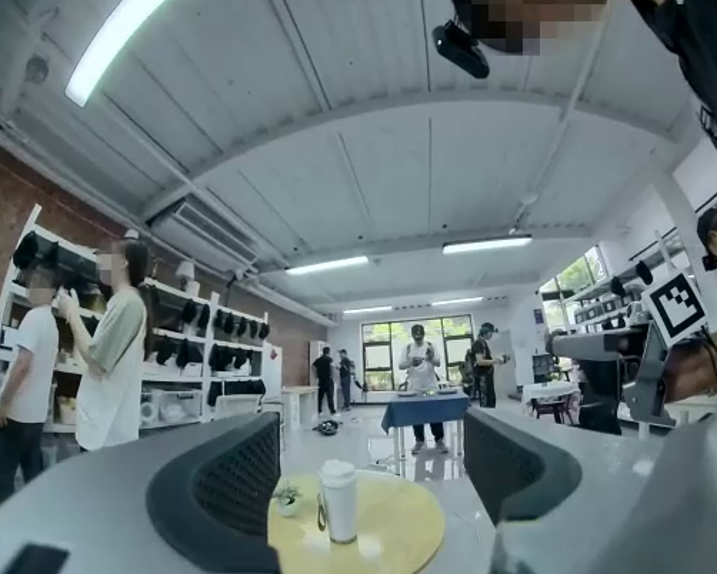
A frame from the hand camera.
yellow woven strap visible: False
bottle (x, y): <337, 501>
camera proximity the spot at <300, 214> vs the spot at <346, 481>: spot at <346, 481>
the spot at <397, 180> depth value (cm): 209
